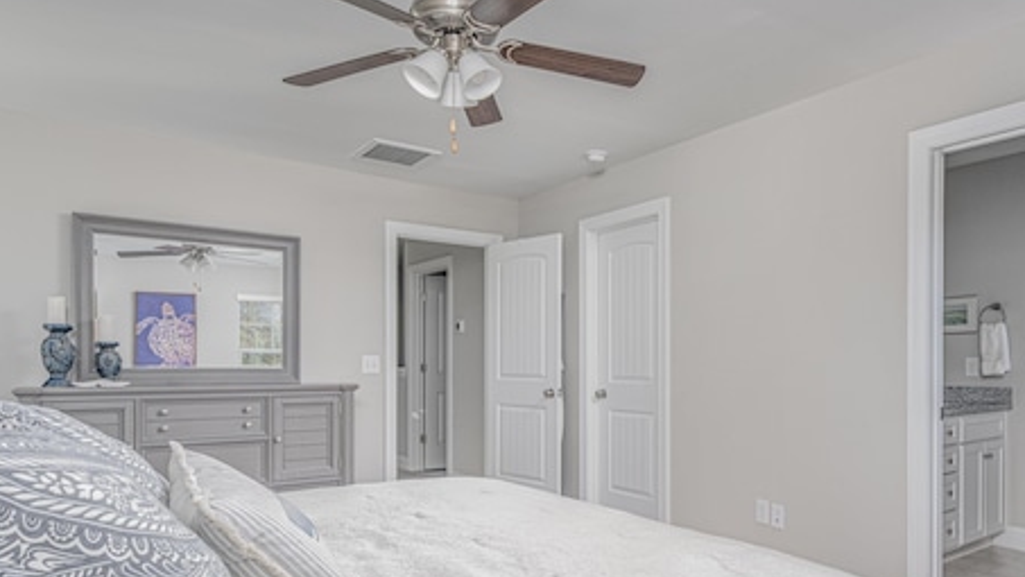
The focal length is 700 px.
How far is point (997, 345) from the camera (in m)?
4.527
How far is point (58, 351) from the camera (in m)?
3.471
